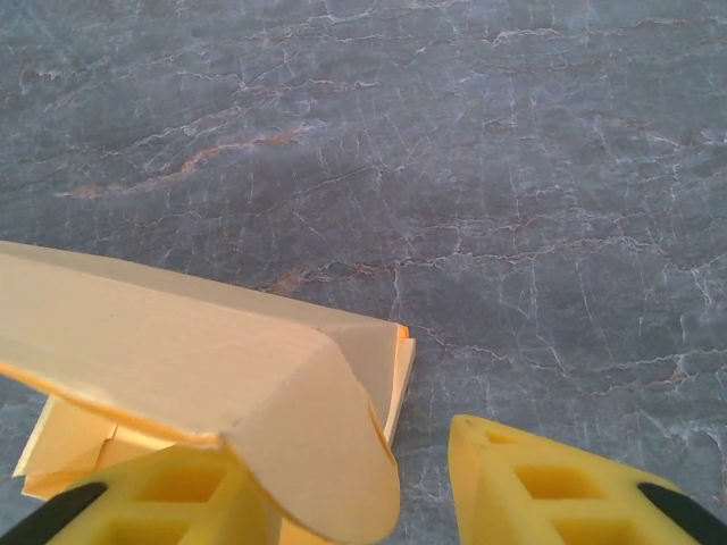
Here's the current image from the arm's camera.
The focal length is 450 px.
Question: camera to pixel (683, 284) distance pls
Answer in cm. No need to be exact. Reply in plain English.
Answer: From the lens, pixel (683, 284) is about 21 centimetres away.

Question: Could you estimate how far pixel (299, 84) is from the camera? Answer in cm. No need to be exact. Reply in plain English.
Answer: Measured from the camera, pixel (299, 84) is 30 centimetres away.

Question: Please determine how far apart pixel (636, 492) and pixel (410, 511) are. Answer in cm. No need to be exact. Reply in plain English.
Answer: The straight-line distance between pixel (636, 492) and pixel (410, 511) is 16 centimetres.

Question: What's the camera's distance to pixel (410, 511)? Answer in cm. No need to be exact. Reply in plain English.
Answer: Pixel (410, 511) lies at roughly 20 centimetres from the camera.

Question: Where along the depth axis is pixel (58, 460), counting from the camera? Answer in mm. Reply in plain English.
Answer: Pixel (58, 460) is at a depth of 203 millimetres.

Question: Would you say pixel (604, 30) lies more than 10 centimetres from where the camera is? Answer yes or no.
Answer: yes

